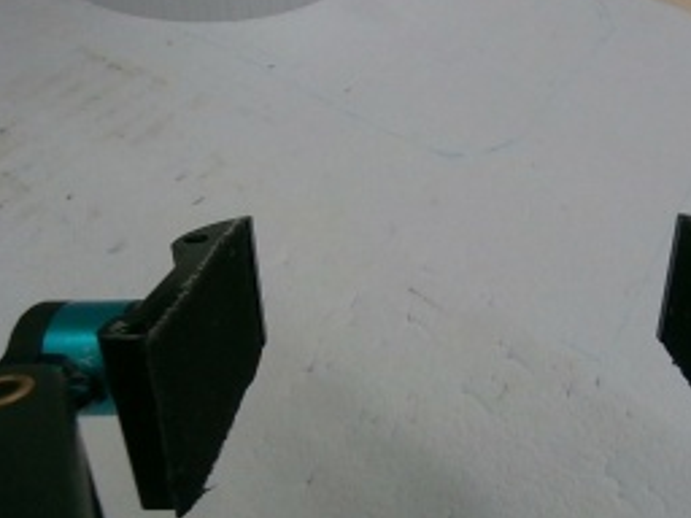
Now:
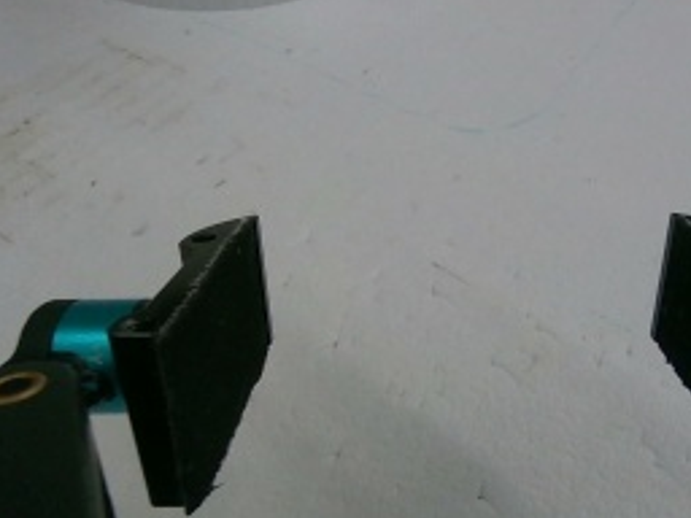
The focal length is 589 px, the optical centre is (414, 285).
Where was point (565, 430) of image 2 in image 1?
[533, 459]
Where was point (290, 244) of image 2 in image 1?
[267, 265]
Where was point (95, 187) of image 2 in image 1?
[71, 201]
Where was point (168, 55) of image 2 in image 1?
[149, 66]
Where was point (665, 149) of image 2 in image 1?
[638, 178]
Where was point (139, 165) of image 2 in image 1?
[116, 180]
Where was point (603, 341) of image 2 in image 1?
[572, 370]
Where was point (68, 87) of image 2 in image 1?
[46, 96]
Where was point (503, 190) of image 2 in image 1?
[480, 215]
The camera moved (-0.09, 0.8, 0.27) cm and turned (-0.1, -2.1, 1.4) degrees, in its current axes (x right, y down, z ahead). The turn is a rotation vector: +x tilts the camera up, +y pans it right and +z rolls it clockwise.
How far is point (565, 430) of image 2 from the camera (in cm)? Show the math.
In image 1: (533, 459)
Lens distortion: small
Corrected for the turn = (533, 459) rotated by (0.1, 2.1, -1.4) degrees = (560, 456)
Disparity in y = 456 - 430 = 26 px
Pixels from centre = 456 - 285 = 171 px
Depth = (focal length · move down - pixels from centre · move ahead) / disparity = (589 · 0.8 - 171 · 0.27) / 26 = (471.2 - 46.17) / 26 = 425.03 / 26 = 16.3 cm
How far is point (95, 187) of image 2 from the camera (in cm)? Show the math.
In image 1: (71, 201)
Lens distortion: small
Corrected for the turn = (71, 201) rotated by (0.1, 2.1, -1.4) degrees = (97, 210)
Disparity in y = 210 - 187 = 23 px
Pixels from centre = 210 - 285 = -75 px
Depth = (focal length · move down - pixels from centre · move ahead) / disparity = (589 · 0.8 - (-75) · 0.27) / 23 = (471.2 - (-20.25)) / 23 = 491.45 / 23 = 21.4 cm
